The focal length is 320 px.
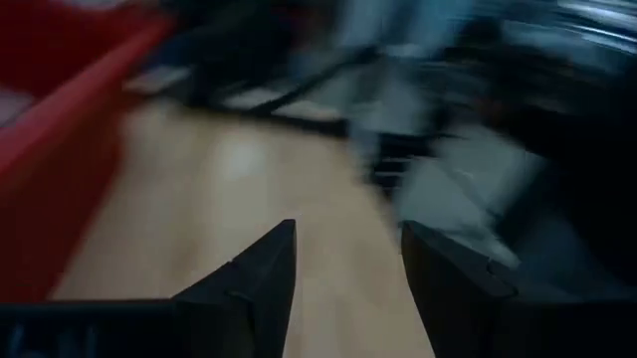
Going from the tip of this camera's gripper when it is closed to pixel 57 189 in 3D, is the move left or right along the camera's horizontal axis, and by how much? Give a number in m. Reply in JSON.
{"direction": "left", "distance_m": 0.235}

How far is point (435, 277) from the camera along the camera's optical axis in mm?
81

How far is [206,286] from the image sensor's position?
0.06 meters

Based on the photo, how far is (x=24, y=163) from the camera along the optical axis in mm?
193

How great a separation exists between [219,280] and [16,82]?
0.63 meters

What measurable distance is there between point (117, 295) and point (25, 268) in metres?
0.09

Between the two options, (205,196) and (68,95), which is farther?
(205,196)

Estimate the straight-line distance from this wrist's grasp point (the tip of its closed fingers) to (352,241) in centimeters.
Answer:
41.7

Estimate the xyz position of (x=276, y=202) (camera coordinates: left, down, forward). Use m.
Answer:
(0.073, 0.033, 0.531)

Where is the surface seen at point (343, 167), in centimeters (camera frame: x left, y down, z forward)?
(-5.1, -3.2, 70.9)

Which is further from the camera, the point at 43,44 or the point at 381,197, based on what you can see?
the point at 381,197

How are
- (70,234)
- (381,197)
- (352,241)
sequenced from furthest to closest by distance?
(381,197), (352,241), (70,234)

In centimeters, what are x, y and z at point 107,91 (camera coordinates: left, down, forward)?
(19.6, -8.3, 29.4)

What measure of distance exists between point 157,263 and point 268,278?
356mm

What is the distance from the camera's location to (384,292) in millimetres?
450

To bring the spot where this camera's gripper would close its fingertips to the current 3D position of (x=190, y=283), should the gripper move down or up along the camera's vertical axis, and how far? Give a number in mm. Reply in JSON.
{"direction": "down", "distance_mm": 96}

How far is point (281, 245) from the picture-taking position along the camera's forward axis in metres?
0.08

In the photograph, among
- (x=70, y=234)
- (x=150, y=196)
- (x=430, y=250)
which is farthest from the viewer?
(x=150, y=196)

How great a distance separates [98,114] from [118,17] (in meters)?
0.23

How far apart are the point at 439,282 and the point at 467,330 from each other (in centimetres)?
1.3

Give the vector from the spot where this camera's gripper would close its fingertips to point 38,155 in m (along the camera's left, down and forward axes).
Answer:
(0.194, -0.036, 0.098)

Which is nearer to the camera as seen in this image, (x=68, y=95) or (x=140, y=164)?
(x=68, y=95)

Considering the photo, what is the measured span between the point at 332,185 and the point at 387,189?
13.6cm

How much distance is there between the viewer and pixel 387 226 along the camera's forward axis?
58.0cm

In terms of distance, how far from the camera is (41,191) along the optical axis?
0.816 ft

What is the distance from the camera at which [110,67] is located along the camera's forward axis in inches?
11.28

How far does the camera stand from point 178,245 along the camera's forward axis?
0.40 m
